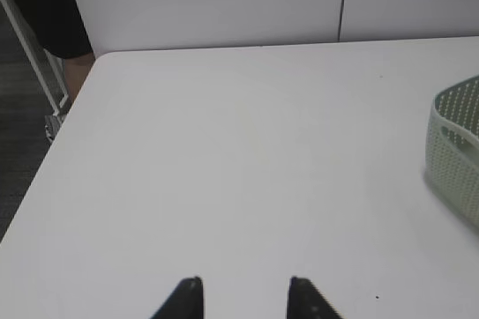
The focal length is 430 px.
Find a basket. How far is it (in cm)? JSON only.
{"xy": [467, 174], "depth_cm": 37.7}
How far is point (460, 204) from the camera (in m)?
0.410
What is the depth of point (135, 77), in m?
0.646
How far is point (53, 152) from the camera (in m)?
0.541
